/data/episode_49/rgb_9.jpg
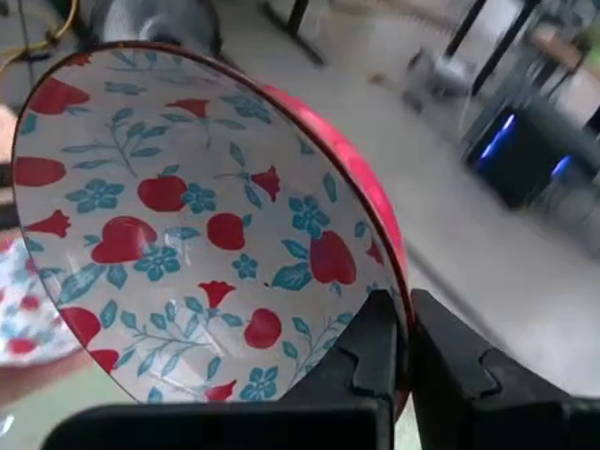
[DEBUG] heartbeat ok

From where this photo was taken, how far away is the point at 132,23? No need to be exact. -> 1.8 meters
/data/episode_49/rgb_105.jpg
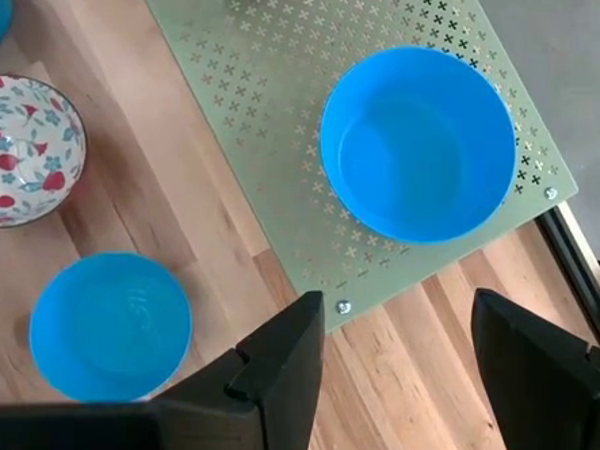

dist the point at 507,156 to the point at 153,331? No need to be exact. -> 0.3 meters
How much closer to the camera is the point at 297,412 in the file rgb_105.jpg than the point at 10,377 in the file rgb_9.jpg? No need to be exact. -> 0.3 meters
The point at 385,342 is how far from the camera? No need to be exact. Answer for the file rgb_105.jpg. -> 0.4 meters
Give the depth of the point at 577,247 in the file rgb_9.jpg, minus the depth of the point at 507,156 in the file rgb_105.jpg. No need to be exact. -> 2.4 meters
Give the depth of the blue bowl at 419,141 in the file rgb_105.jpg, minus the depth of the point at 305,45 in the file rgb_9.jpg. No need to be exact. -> -2.9 meters
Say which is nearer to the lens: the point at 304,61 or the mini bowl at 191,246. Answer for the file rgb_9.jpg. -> The mini bowl at 191,246
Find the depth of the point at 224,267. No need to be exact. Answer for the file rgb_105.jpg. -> 0.4 meters
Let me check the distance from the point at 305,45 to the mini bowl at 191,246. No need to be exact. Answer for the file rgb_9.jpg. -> 3.3 meters
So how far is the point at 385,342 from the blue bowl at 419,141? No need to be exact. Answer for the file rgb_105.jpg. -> 0.2 meters
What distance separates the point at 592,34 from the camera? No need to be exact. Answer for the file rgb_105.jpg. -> 1.4 meters
